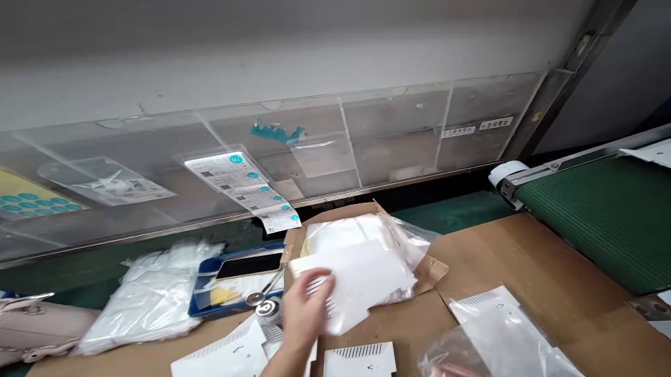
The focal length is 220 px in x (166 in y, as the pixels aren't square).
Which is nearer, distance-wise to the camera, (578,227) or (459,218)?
(578,227)

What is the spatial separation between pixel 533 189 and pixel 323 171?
1.581 feet

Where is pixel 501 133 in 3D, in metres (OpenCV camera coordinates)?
(0.435, -0.198, 0.518)

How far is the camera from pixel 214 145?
46.6 centimetres

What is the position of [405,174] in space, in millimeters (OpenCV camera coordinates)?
(192, -53, 589)

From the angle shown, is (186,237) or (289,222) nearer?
(289,222)

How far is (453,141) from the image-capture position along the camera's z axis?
518 millimetres

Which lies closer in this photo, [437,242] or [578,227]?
[578,227]

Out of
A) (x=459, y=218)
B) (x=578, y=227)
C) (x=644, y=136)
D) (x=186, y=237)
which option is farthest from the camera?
(x=186, y=237)

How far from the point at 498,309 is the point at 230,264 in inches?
28.04

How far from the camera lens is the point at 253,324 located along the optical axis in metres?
0.475

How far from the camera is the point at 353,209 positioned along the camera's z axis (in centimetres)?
68.3

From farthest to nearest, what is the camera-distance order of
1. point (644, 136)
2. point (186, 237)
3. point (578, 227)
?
point (186, 237), point (644, 136), point (578, 227)

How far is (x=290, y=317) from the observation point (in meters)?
0.283

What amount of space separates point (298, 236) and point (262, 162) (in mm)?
282

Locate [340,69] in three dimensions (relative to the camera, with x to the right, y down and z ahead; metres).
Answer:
(0.015, -0.252, 0.395)

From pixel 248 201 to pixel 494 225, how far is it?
2.360ft

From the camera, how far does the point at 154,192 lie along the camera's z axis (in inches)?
20.96

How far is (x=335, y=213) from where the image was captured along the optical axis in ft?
2.255

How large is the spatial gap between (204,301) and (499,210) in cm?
90.0

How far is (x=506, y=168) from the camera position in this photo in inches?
17.95

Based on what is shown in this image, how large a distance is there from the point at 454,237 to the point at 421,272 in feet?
0.696

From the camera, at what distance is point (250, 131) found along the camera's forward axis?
456 millimetres
